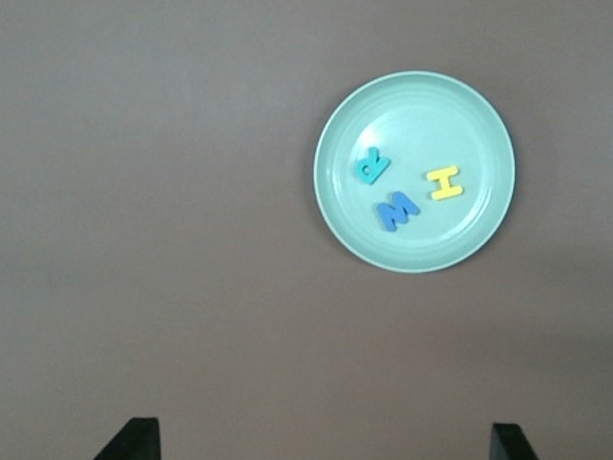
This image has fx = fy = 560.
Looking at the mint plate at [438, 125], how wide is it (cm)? About 20.0 cm
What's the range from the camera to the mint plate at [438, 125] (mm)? About 568 mm
